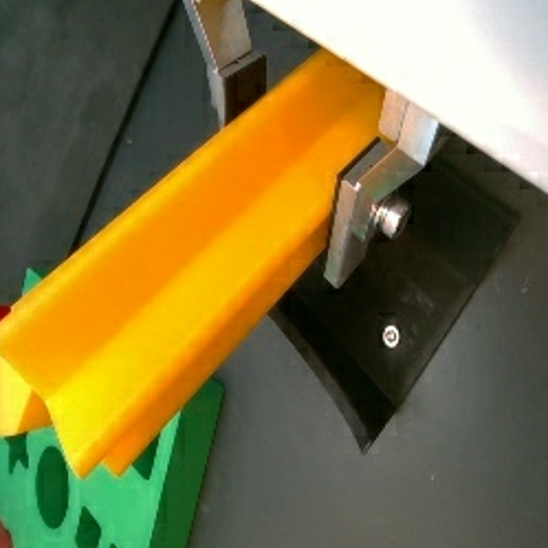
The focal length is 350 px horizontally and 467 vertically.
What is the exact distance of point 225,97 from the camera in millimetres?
148

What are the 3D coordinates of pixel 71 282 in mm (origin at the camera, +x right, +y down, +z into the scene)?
(-67, 2, 112)

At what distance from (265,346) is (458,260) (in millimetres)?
139

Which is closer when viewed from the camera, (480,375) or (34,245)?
(480,375)

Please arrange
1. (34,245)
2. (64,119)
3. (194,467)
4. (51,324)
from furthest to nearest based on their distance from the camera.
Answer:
1. (34,245)
2. (64,119)
3. (194,467)
4. (51,324)

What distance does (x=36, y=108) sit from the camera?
0.33m

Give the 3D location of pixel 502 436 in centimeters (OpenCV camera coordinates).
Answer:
(12.6, 6.7, 19.0)

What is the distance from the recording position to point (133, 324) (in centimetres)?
11.5

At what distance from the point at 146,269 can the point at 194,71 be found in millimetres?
247

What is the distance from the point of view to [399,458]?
0.701 ft

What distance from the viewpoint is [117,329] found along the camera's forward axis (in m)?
0.11

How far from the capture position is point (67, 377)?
10.7 cm

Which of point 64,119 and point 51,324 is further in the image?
point 64,119

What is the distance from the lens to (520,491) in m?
0.18

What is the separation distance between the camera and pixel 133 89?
34.6 cm

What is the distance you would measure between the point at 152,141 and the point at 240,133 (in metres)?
0.23

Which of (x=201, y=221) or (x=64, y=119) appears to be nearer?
(x=201, y=221)

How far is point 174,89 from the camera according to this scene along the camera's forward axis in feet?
1.08

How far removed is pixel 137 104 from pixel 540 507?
0.40m

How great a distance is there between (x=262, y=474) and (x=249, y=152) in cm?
19.1

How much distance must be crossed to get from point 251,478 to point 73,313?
191mm

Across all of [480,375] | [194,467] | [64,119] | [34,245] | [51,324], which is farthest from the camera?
[34,245]

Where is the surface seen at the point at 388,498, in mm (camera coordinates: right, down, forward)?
(72, 106, 215)
